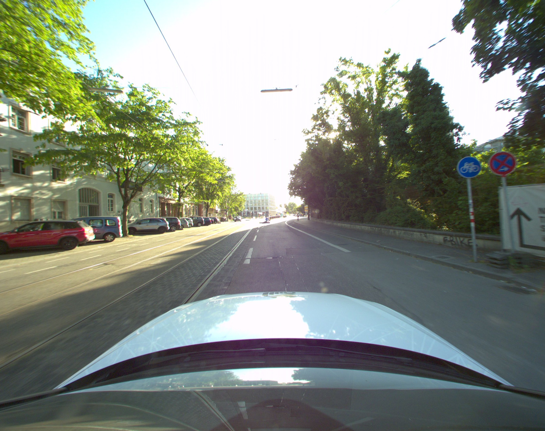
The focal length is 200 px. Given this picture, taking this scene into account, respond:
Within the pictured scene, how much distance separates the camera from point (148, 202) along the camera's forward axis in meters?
29.4

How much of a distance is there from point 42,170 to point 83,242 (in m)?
9.02

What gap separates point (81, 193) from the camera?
20.6 meters

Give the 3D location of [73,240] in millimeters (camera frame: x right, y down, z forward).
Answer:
(-11175, 1430, 11208)

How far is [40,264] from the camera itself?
324 inches

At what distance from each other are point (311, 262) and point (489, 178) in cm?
773

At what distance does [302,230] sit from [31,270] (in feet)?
54.6

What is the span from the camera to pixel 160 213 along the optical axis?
3225 cm

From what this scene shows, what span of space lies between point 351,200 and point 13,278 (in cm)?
1829

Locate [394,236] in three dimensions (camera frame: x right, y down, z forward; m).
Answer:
(6.76, 1.24, 11.70)

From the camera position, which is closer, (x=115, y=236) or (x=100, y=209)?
(x=115, y=236)

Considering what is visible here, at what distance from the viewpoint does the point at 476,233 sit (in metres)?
7.33

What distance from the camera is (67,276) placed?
19.3ft

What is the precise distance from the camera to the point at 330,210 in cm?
3046

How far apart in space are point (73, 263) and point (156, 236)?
1164 centimetres

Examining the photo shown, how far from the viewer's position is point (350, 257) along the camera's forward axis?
719 cm

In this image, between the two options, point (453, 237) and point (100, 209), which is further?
point (100, 209)

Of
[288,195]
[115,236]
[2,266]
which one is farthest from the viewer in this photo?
[288,195]

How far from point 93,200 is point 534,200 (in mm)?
29316

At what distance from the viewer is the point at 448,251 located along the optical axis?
718 centimetres

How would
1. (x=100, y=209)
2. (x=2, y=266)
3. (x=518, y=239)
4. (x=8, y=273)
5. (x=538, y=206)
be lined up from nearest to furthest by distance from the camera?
(x=538, y=206) < (x=518, y=239) < (x=8, y=273) < (x=2, y=266) < (x=100, y=209)

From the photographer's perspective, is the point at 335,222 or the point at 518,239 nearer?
the point at 518,239

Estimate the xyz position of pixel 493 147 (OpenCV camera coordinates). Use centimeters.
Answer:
(700, -211, 656)
